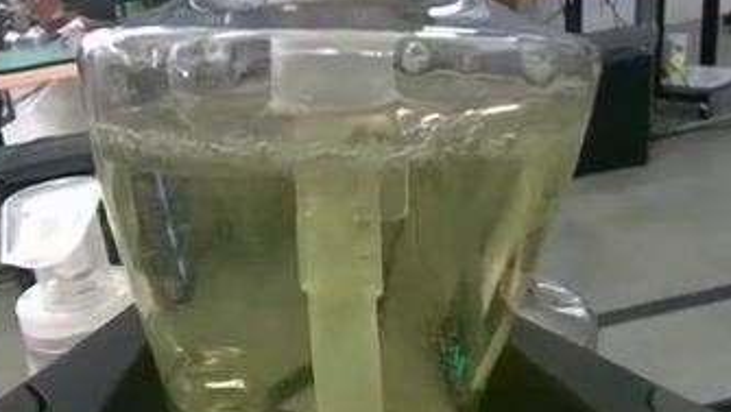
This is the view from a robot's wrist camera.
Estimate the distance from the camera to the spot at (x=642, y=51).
About 3.23 m.
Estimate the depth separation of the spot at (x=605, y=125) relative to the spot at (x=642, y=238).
About 0.66 m.
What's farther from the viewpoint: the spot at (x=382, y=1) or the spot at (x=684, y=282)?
The spot at (x=684, y=282).
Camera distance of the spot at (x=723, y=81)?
About 3.89 m.
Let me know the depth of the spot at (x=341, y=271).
About 0.08 m.
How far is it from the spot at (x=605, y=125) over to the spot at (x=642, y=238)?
About 0.82 m.
